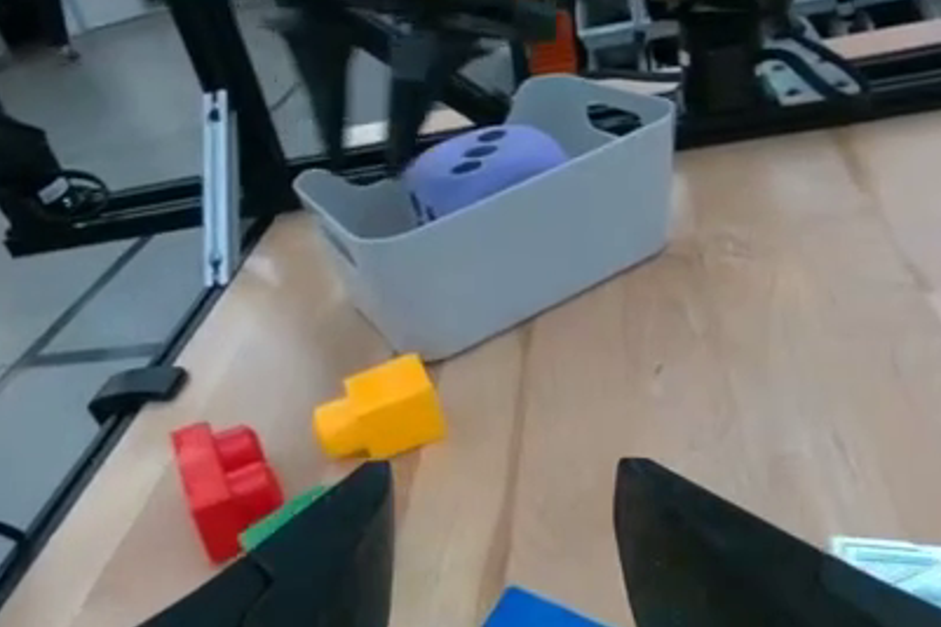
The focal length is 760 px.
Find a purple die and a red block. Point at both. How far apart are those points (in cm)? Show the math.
Purple die: at (468, 167), depth ≈ 40.3 cm
Red block: at (233, 494), depth ≈ 32.1 cm
Difference in the image plane ≈ 19.0 cm
Depth difference = 40.3 - 32.1 = 8.2 cm
Total distance = sqrt(difference in the image plane^2 + depth difference^2) = sqrt(19.0^2 + 8.2^2) = 20.7 cm
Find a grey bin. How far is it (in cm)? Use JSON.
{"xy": [449, 280], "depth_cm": 37.9}
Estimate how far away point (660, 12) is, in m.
0.524
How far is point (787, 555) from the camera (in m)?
0.073
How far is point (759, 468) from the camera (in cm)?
29.9
